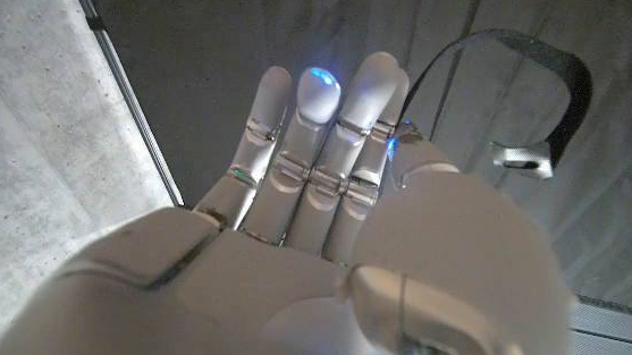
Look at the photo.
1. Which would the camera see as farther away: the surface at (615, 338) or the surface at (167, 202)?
the surface at (615, 338)
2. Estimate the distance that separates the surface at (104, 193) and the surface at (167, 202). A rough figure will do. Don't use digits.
twenty-three centimetres
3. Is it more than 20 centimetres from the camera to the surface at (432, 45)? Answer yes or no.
yes
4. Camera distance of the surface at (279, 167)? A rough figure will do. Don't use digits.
twelve centimetres
